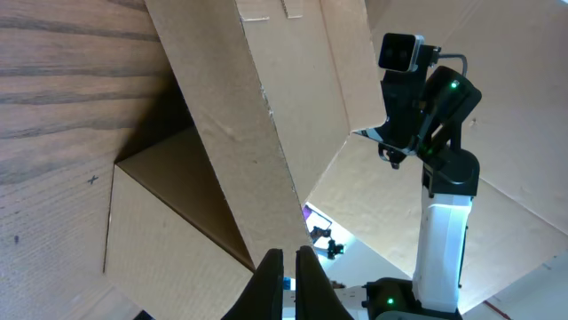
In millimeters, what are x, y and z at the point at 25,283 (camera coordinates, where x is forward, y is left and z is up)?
(153, 140, -66)

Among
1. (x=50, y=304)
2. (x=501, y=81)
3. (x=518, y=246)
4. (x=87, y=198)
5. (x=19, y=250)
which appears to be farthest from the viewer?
(x=518, y=246)

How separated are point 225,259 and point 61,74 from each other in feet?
0.340

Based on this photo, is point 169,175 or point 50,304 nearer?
point 169,175

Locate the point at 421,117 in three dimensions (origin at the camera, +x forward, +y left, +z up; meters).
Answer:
(0.322, -0.151, 0.048)

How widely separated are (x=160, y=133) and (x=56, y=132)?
6.8 centimetres

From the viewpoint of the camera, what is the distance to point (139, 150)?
0.561 feet

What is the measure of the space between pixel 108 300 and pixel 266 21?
297mm

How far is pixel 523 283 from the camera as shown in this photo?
2.868m

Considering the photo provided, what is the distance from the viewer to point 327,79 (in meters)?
0.257

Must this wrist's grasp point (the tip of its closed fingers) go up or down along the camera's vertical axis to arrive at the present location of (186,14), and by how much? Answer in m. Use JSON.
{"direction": "up", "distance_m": 0.081}

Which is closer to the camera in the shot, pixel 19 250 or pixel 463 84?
pixel 19 250

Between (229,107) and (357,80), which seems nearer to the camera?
(229,107)

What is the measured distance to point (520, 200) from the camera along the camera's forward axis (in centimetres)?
77.6

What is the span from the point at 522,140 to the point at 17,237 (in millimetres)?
950

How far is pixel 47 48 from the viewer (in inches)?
3.57

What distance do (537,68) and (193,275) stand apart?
88.2 cm

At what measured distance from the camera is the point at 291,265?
120 millimetres

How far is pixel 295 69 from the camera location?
198mm

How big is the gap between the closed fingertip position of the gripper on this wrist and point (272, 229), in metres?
0.027

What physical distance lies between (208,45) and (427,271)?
1.490ft

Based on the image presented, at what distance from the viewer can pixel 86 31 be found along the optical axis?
98mm

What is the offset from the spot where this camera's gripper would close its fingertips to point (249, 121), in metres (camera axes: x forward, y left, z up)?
(0.007, 0.012, 0.048)

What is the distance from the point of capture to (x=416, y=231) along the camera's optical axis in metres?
0.906

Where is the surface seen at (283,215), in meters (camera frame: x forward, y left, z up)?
(0.116, 0.001, -0.022)

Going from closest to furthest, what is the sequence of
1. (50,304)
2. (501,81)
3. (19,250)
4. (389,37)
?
(19,250)
(50,304)
(389,37)
(501,81)

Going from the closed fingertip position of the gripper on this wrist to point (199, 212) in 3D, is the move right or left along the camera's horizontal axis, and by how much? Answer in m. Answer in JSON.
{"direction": "left", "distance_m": 0.044}
